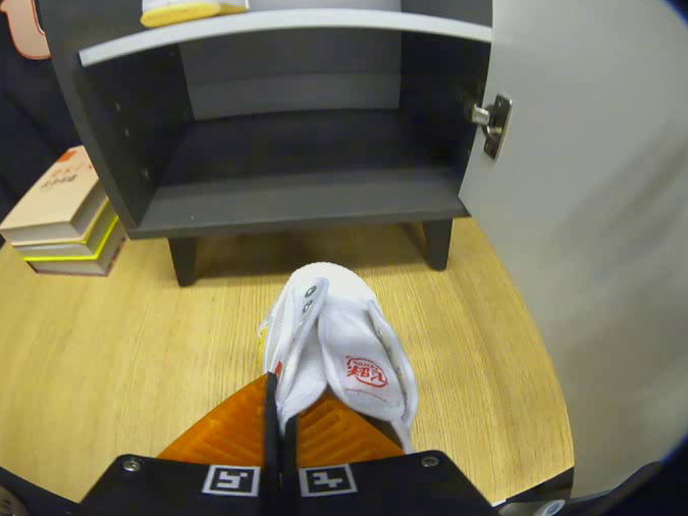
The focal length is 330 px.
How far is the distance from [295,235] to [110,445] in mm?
363

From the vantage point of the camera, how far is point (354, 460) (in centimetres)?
7.9

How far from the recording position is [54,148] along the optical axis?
0.522 meters

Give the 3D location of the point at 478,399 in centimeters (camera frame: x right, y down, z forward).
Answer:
(13.7, 15.5, 28.0)

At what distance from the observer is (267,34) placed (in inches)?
14.33

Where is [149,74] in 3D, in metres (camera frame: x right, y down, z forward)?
(-0.202, -0.233, 0.267)

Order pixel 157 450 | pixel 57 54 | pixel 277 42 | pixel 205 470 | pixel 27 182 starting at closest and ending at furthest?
pixel 205 470 → pixel 57 54 → pixel 157 450 → pixel 277 42 → pixel 27 182

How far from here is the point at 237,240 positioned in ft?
1.394

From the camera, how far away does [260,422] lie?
3.94 inches

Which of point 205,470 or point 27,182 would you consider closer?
point 205,470

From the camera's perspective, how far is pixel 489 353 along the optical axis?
1.043ft

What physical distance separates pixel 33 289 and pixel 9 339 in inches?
3.95

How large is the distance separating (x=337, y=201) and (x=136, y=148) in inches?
8.10

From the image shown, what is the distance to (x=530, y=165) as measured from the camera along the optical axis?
19.2 cm

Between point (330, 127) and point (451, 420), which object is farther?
point (330, 127)

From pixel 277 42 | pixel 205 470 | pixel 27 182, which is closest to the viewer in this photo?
pixel 205 470

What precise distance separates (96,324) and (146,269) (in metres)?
0.108

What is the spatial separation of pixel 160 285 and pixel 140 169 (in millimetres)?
168

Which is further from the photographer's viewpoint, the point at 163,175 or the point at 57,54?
the point at 163,175

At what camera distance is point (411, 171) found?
1.155 ft

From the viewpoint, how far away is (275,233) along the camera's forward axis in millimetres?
437

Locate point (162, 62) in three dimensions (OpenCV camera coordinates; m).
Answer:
(-0.208, -0.276, 0.295)

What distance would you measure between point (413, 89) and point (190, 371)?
49.2 centimetres
